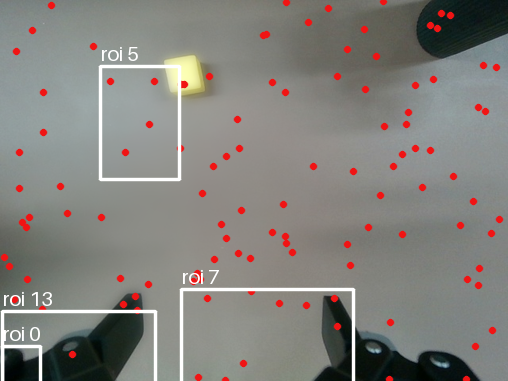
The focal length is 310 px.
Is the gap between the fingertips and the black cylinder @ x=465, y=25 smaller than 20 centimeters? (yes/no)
No.
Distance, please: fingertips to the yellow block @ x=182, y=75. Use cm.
39.4 centimeters.
